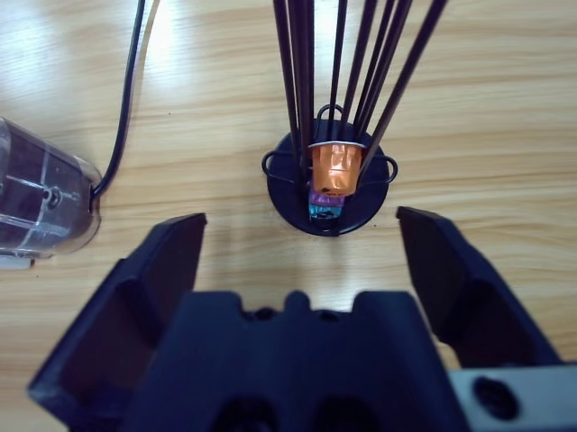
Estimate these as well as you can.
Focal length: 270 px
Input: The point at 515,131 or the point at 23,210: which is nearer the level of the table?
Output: point at 515,131
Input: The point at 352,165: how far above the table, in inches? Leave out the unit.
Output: 4
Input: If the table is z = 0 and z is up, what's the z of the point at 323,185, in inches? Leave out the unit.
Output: 3
